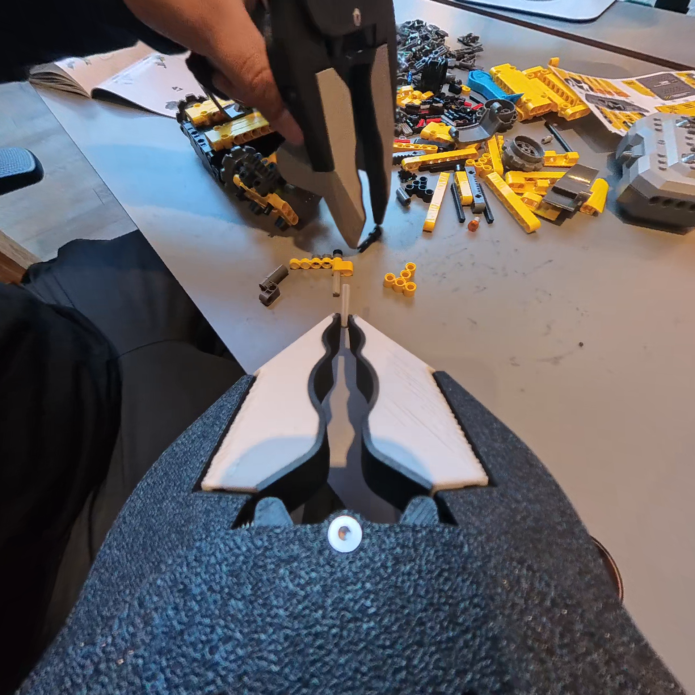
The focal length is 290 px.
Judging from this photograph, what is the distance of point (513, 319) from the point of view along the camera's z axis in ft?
0.64

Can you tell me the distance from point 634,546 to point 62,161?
2407 millimetres

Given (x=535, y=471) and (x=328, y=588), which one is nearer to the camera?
(x=328, y=588)

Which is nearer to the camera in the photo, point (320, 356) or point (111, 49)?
point (320, 356)

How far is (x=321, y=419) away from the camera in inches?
3.14

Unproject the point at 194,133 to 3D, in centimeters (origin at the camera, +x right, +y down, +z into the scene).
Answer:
(-13.7, -19.3, 26.3)

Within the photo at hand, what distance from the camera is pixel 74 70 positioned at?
359 millimetres

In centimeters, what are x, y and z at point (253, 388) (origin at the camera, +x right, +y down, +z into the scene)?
(-2.9, 1.3, 9.0)

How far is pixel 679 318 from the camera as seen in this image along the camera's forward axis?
18.8 cm

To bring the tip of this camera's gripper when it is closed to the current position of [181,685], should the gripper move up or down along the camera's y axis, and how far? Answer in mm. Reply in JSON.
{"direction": "down", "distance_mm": 57}

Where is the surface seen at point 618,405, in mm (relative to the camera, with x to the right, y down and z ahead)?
(153, 33, 164)

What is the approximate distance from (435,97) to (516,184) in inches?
6.40

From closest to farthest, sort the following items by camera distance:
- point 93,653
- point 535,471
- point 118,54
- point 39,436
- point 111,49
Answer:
point 93,653 < point 535,471 < point 111,49 < point 39,436 < point 118,54

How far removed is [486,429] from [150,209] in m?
0.32

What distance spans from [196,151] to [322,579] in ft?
1.25

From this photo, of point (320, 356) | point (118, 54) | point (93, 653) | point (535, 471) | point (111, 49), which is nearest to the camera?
point (93, 653)

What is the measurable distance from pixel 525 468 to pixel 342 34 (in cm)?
19.4

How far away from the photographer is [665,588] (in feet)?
0.42

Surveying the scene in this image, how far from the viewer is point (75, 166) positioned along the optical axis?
59.43 inches

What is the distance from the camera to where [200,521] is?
0.186ft

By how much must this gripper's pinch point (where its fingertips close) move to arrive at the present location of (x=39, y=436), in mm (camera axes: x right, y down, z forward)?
(-225, 79, 60)

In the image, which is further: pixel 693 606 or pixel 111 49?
pixel 111 49

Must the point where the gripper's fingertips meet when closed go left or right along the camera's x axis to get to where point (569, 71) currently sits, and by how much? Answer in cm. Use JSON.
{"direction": "right", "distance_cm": 26.6}

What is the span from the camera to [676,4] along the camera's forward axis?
1.36 m

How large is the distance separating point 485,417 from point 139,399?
0.31 meters

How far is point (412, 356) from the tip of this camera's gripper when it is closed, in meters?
0.06

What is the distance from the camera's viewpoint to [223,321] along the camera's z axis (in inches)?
8.04
